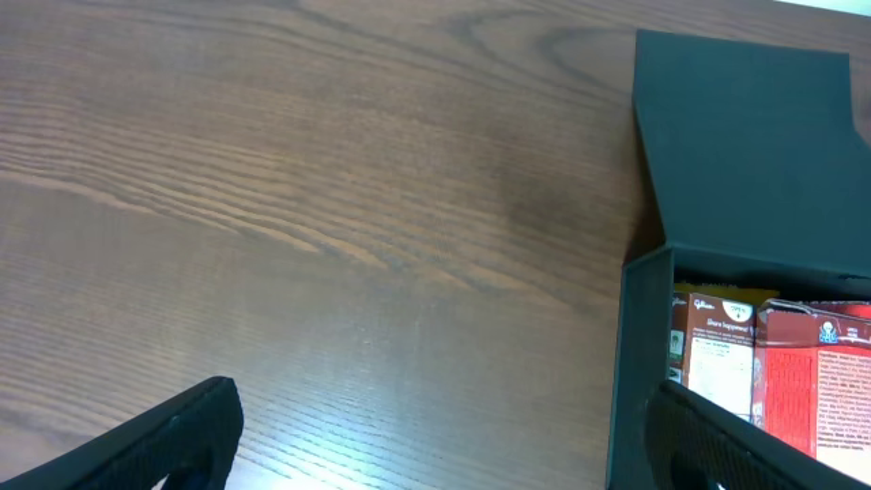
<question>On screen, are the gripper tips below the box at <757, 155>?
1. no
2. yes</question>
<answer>2</answer>
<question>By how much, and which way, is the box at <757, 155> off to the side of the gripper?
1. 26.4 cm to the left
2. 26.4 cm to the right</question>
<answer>2</answer>
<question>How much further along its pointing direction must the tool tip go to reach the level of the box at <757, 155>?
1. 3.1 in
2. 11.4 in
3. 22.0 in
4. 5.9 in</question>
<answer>2</answer>
